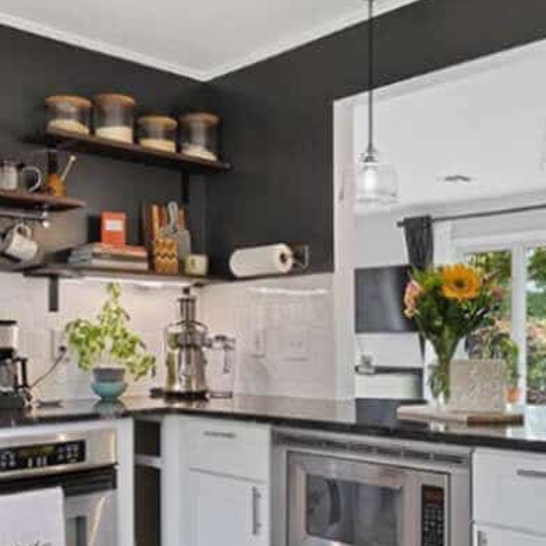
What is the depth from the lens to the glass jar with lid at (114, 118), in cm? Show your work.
Opposite edges: (114, 92), (114, 142)
Physical size parallel to the image plane ~ 21.7 cm
Size in the image = 142 - 92 = 50 px
Focal length ~ 840 px
Distance from the camera = focal length * physical size / size in the image = 840 * 21.7 / 50 = 364.6 cm
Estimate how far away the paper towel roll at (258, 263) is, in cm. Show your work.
Opposite edges: (228, 266), (295, 257)
Physical size parallel to the image plane ~ 30.0 cm
Size in the image = sqrt((295 - 228)**2 + (266 - 257)**2) = 68 px
Distance from the camera = focal length * physical size / size in the image = 840 * 30.0 / 68 = 370.6 cm
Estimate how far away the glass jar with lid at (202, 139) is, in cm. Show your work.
Opposite edges: (200, 111), (200, 159)
Physical size parallel to the image plane ~ 22.7 cm
Size in the image = 159 - 111 = 48 px
Distance from the camera = focal length * physical size / size in the image = 840 * 22.7 / 48 = 397.2 cm
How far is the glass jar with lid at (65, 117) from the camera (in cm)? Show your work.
Opposite edges: (45, 112), (90, 112)
Physical size parallel to the image plane ~ 19.4 cm
Size in the image = 90 - 45 = 45 px
Distance from the camera = focal length * physical size / size in the image = 840 * 19.4 / 45 = 362.1 cm
